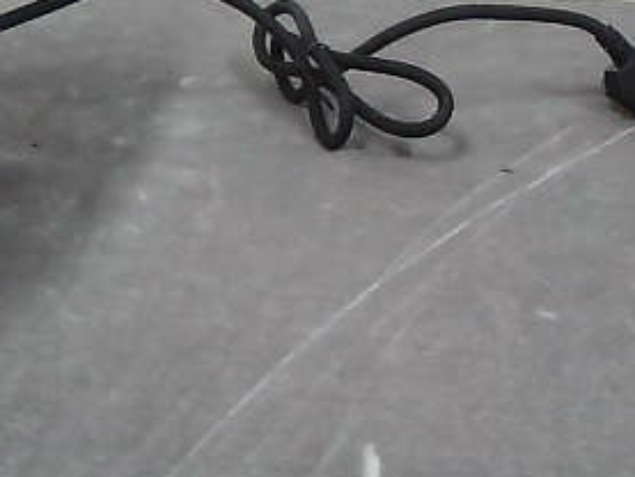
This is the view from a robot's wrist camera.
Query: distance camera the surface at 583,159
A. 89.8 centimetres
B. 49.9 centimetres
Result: B. 49.9 centimetres
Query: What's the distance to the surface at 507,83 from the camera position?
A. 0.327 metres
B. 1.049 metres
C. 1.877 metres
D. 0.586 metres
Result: D. 0.586 metres
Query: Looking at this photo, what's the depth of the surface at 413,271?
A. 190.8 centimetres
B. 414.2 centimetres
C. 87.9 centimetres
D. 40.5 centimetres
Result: D. 40.5 centimetres
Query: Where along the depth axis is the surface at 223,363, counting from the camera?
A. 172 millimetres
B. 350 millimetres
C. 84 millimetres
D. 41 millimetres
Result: B. 350 millimetres
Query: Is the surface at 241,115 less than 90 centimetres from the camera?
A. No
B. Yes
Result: B. Yes
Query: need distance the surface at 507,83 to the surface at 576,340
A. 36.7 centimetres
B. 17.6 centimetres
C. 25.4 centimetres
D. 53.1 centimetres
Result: C. 25.4 centimetres
